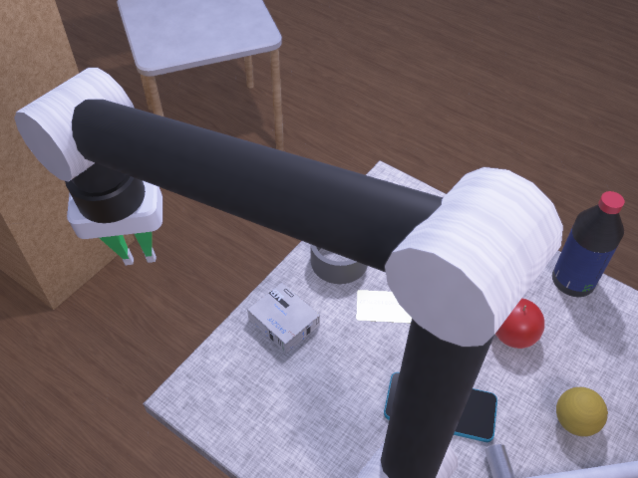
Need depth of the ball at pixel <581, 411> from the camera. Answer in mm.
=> Looks like 875 mm.
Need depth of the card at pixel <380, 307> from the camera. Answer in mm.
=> Looks like 1043 mm.
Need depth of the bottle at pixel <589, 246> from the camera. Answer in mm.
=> Looks like 966 mm.
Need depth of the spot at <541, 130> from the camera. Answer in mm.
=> Looks like 2493 mm.
